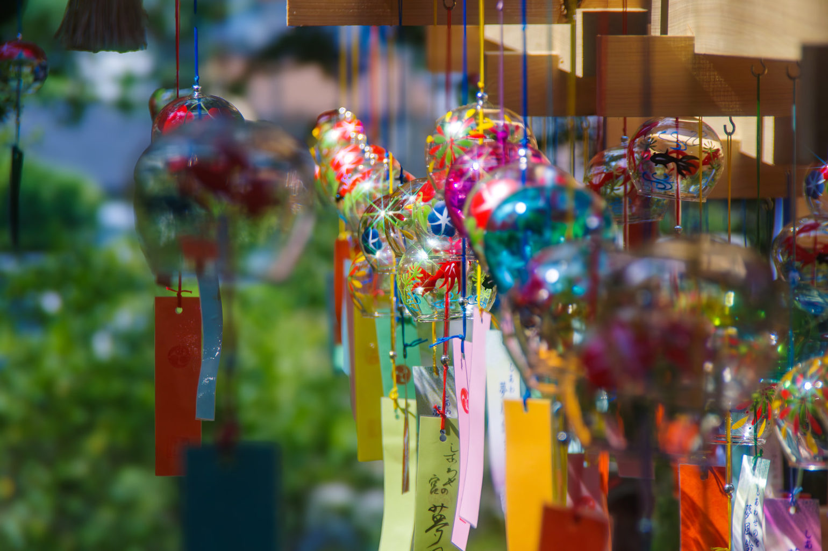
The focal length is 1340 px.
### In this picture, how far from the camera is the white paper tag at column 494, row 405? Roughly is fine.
1.13 metres

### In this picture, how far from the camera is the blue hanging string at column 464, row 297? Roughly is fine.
1.02 metres

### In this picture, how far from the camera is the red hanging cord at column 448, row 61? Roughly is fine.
1.10 metres

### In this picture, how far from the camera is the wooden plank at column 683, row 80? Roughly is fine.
1.09 metres

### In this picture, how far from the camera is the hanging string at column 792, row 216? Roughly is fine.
1.06 metres

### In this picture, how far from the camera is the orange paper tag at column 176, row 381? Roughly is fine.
1.06 metres

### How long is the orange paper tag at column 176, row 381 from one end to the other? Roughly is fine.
0.14 metres

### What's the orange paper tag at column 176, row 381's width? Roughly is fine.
0.03 metres

